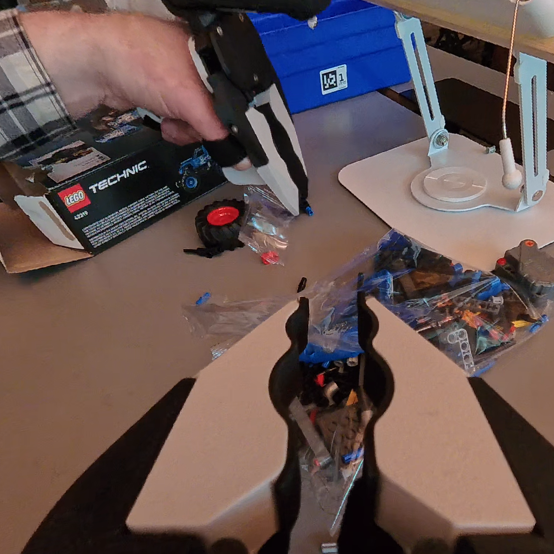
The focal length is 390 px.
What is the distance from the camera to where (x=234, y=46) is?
33.4 centimetres

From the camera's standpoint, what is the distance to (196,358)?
0.303m

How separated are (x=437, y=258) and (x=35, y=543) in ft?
0.977

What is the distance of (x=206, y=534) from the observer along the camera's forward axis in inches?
2.31

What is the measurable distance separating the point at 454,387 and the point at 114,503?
7.1 cm

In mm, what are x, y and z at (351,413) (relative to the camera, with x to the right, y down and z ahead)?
(47, 85, 227)

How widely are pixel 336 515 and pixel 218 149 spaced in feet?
0.992

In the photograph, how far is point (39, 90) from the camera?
0.337 m

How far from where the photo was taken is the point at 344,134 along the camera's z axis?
0.543 m

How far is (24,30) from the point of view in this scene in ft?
1.083

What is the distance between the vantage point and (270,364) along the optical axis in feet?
0.317

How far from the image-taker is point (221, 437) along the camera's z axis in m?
0.076

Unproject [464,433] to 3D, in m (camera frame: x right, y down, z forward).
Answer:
(0.038, 0.032, 0.070)

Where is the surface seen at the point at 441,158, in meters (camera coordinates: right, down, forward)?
(0.187, -0.127, 0.439)

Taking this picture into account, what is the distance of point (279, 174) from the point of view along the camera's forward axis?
1.220 ft
